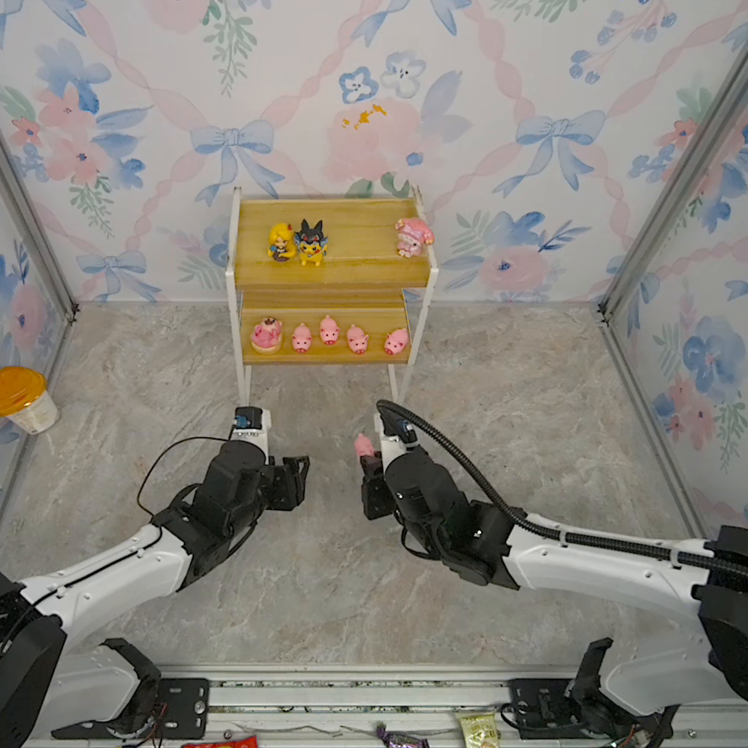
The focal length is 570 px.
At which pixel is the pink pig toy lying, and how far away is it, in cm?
(357, 341), 93.0 cm
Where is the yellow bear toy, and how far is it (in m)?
(283, 242), 0.802 m
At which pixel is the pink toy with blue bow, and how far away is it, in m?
(413, 234), 0.788 m
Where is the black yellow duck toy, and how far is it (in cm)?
(312, 242), 77.9 cm
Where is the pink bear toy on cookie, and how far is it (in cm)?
(267, 335), 92.7 cm
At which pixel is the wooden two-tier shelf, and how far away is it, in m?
(340, 281), 0.803 m
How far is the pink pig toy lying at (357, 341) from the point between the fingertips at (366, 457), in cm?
19.5
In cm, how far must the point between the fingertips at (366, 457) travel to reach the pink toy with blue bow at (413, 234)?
33.1
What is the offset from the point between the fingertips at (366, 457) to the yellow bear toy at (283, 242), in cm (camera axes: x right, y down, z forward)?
-12.3, -31.2, -4.5
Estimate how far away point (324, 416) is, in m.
1.049
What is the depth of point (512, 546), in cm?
58.1
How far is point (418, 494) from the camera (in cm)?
62.7
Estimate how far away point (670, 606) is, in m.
0.473
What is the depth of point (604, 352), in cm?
115.9
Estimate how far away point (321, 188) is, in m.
1.055
